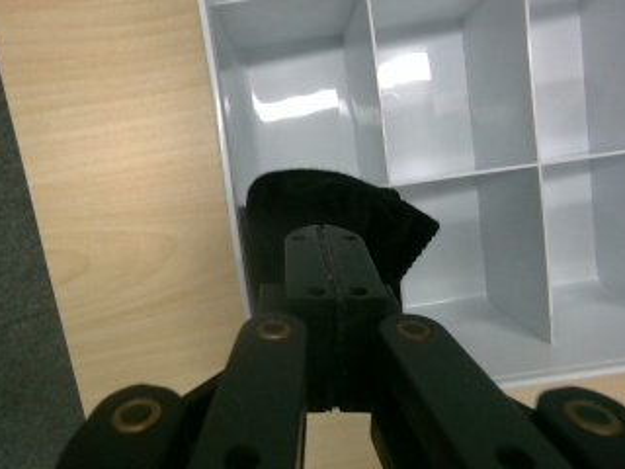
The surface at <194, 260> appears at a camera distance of 222 mm.
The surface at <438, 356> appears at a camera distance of 66 mm.
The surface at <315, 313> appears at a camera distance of 81 mm.
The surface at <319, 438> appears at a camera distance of 241 mm.
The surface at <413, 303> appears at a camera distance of 234 mm.
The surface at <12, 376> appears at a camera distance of 842 mm.
